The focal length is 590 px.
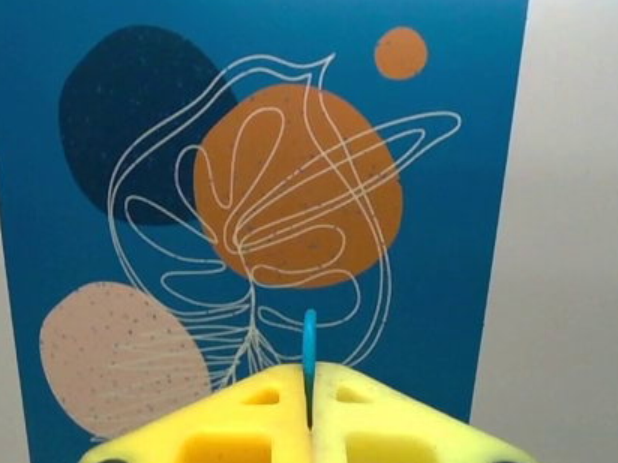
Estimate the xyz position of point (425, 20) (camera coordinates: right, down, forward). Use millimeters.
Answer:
(76, -138, 376)

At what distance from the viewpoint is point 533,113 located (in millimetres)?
380

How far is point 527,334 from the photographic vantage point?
17.05 inches

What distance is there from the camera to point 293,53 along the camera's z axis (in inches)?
15.90

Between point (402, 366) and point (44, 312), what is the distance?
1.063ft

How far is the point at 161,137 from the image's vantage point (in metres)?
0.451

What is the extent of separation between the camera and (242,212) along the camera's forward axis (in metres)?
0.455

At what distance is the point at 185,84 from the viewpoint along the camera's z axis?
1.414 ft

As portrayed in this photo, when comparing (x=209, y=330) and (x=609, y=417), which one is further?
(x=209, y=330)

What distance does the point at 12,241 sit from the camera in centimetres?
52.2

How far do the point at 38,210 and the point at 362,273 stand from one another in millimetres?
283

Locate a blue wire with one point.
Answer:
(308, 340)

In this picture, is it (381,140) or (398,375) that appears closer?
(381,140)

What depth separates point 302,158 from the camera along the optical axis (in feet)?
1.407

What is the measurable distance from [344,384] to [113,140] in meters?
0.420

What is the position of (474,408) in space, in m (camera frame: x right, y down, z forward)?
(0.127, 0.135, 0.464)

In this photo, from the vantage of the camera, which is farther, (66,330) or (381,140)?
(66,330)

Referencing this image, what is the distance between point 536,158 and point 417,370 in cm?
18.6
